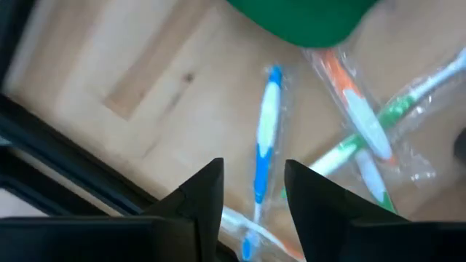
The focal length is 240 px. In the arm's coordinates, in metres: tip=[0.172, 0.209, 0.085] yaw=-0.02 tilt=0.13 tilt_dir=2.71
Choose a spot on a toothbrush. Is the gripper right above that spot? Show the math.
Toothbrush: pixel (269, 117)
Where the gripper would land: (260, 129)
Error right in the image ≈ 0.007 m
Error up in the image ≈ 0.009 m
Image right, in the arm's axes = (cos(yaw), sin(yaw)) = (cos(-0.02), sin(-0.02)) = (1.000, -0.020)
Image up, in the arm's axes = (-sin(yaw), cos(yaw)) = (0.020, 1.000)
Move = error right · image right + error up · image up = 0.007 · (1.000, -0.020) + 0.009 · (0.020, 1.000) = (0.007, 0.009) m
New position = tip + move = (0.172, 0.209) + (0.007, 0.009) = (0.179, 0.218) m
Distance to move = √(0.007² + 0.009²) = 0.011 m
Lined up (within 0.02 m)? 0.011 < 0.02, so yes
